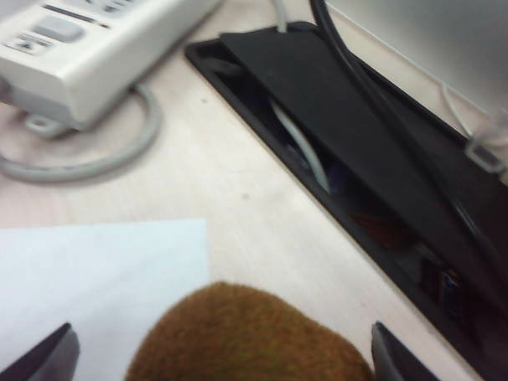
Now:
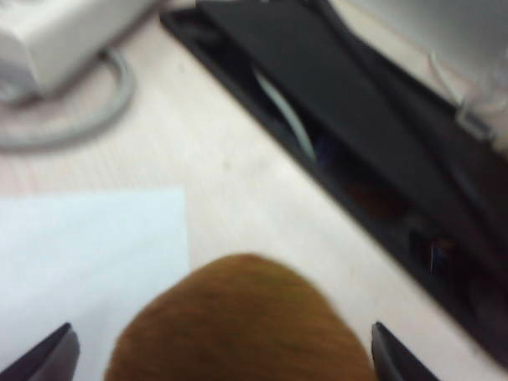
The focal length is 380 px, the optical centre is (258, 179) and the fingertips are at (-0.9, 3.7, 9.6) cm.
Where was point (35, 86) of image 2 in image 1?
[73, 123]
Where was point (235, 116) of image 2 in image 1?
[253, 148]
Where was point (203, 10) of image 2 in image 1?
[223, 44]
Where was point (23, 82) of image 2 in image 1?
[62, 119]
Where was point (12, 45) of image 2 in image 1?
[54, 85]
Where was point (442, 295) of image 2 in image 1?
[449, 328]
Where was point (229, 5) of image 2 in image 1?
[248, 38]
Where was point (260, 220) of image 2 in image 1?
[276, 251]
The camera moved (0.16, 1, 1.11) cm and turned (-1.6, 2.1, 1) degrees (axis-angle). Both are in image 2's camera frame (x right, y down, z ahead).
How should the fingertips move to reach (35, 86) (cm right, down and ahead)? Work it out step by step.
Same point in image 1: (73, 123)
Lens distortion: small
Without the rotation = (73, 123) rotated by (1.6, -2.1, -1) degrees = (53, 114)
Shift in y = 114 - 86 = 28 px
Pixels from centre = 114 - 179 = -65 px
Depth = (focal length × move down - pixels from centre × move ahead) / shift = (380 × 1 - (-65) × 1.11) / 28 = (380 - (-72.15)) / 28 = 452.15 / 28 = 16.1 cm
Right of the camera = (x - centre x) × depth / focal length = (35 - 258) × 16.1 / 380 = -9.4 cm
Down from the camera = (y - centre y) × depth / focal length = (86 - 179) × 16.1 / 380 = -3.9 cm
Offset = (right, down, depth) - fingertips = (-9.4, -3.9, 16.1) - (-0.9, 3.7, 9.6) = (-8.5, -7.6, 6.5) cm
If I closed now, would that point be between the fingertips? no
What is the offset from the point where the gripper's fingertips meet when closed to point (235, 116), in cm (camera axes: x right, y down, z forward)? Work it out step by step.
Same point in image 1: (253, 148)
Lens distortion: small
Without the rotation = (253, 148) rotated by (1.6, -2.1, -1) degrees = (238, 137)
Shift in y = 137 - 116 = 21 px
Pixels from centre = 137 - 179 = -42 px
Depth = (focal length × move down - pixels from centre × move ahead) / shift = (380 × 1 - (-42) × 1.11) / 21 = (380 - (-46.62)) / 21 = 426.62 / 21 = 20.3 cm
Right of the camera = (x - centre x) × depth / focal length = (235 - 258) × 20.3 / 380 = -1.2 cm
Down from the camera = (y - centre y) × depth / focal length = (116 - 179) × 20.3 / 380 = -3.4 cm
Offset = (right, down, depth) - fingertips = (-1.2, -3.4, 20.3) - (-0.9, 3.7, 9.6) = (-0.3, -7.1, 10.7) cm
If I closed now, would that point be between the fingertips? no
